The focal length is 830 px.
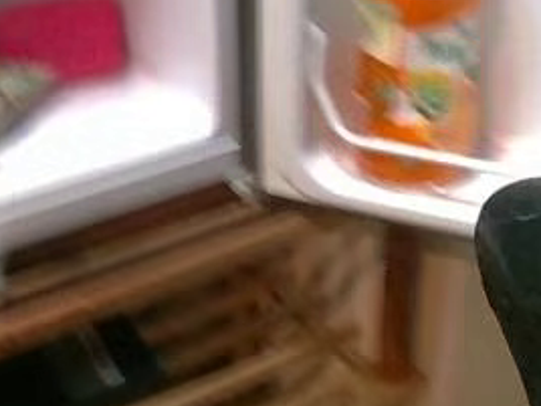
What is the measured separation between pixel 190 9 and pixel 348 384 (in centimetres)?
33.8

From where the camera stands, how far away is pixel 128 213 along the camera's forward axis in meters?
0.511

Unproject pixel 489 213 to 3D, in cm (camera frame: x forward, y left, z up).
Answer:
(10.5, -2.7, -0.1)

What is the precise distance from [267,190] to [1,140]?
17.0cm

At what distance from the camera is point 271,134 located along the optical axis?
1.606ft

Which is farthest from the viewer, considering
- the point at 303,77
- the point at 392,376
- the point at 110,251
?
the point at 392,376

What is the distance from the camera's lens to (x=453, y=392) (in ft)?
2.311

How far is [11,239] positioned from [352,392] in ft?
1.095

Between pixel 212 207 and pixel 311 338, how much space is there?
7.83 inches

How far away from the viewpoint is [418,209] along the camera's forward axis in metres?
0.397

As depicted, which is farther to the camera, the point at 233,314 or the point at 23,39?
the point at 233,314

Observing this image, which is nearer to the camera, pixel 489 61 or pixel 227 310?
pixel 489 61

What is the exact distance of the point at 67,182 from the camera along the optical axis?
0.474 meters

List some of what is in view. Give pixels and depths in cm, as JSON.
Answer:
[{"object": "red box", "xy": [61, 31], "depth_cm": 55.8}]

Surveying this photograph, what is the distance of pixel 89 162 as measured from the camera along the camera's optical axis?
486mm

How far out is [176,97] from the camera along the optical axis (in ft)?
1.802

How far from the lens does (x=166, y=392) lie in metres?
0.640

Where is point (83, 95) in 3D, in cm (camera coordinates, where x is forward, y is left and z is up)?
(55.7, 12.9, 7.4)
